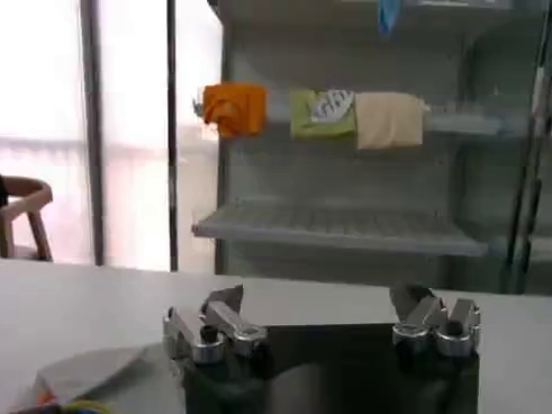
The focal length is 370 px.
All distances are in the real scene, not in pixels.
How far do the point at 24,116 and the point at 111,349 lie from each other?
1990mm

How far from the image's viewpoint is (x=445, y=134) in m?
1.086

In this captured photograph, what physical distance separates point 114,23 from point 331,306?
1.793 m

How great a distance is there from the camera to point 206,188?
1784 millimetres

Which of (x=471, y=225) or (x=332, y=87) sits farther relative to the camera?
(x=332, y=87)

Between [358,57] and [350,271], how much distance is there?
0.840 metres

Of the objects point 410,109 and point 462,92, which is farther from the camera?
point 462,92

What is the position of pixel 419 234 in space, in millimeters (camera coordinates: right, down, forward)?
(462, 89, 1154)

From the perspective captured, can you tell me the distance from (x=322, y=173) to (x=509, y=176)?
0.705 metres

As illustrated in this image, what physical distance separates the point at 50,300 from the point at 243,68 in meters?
1.199

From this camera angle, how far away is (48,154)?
1974mm

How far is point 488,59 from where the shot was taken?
47.91 inches

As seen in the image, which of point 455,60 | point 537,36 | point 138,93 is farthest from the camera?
point 138,93

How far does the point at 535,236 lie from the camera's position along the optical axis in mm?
1164

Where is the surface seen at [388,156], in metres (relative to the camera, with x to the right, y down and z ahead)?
(0.443, -0.195, 1.431)

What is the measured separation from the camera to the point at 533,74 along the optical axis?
2.922ft

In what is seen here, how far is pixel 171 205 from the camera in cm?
108.3

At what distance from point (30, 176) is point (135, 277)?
1766 millimetres

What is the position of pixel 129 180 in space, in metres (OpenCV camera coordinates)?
(-0.706, -0.127, 1.887)

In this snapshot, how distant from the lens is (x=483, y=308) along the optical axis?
51.1 cm

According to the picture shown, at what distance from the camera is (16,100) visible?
195.8 cm

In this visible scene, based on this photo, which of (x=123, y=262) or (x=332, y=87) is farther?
(x=123, y=262)

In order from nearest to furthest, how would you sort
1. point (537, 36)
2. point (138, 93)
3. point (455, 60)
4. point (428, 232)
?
1. point (537, 36)
2. point (428, 232)
3. point (455, 60)
4. point (138, 93)
